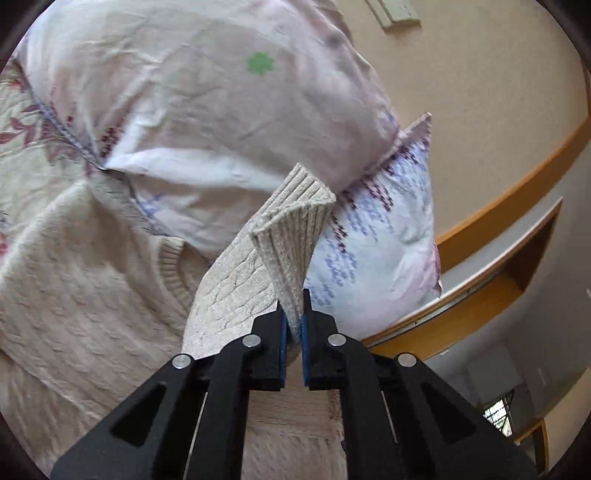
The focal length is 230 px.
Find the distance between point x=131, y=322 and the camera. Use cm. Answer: 14.9 cm
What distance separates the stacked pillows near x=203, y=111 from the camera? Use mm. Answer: 154 mm
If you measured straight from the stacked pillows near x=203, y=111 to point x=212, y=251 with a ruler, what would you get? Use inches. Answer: 6.1 in
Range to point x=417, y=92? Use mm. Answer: 284 mm
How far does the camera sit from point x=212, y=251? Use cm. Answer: 25.0 cm
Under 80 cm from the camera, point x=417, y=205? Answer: Yes
